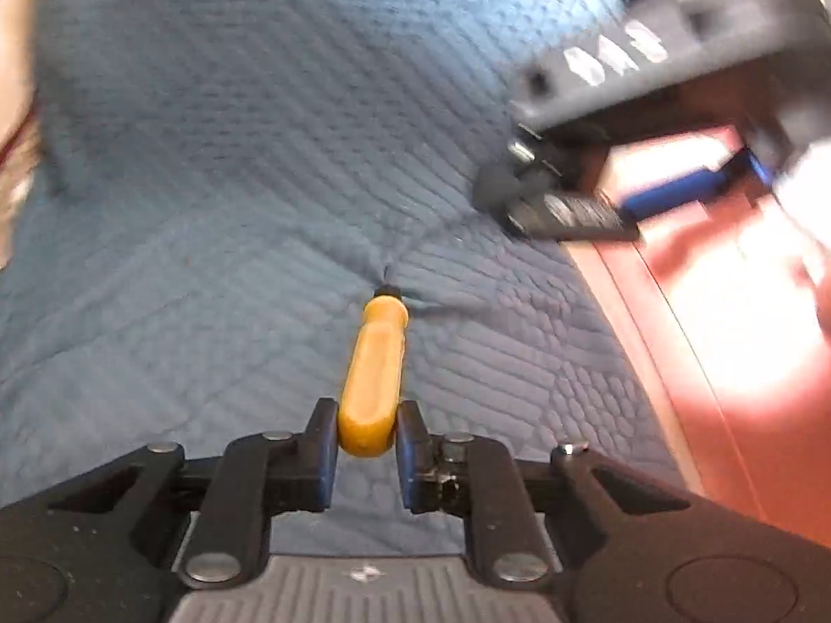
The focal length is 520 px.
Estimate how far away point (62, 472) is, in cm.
17.4
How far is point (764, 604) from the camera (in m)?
0.04
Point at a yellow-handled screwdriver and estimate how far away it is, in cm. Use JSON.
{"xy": [373, 377], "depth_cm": 14.8}
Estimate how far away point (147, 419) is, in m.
0.20
